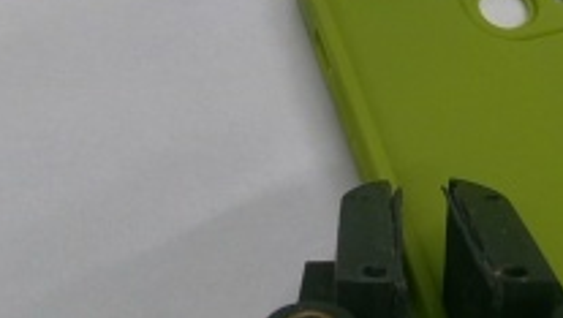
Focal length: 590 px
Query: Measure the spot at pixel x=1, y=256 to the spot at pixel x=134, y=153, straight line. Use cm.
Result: about 3.0 cm
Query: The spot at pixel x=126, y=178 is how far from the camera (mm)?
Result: about 121 mm
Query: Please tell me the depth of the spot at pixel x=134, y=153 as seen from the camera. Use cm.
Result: about 12.3 cm
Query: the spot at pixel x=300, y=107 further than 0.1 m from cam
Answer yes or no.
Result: yes
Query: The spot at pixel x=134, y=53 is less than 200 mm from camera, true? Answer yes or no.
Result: yes
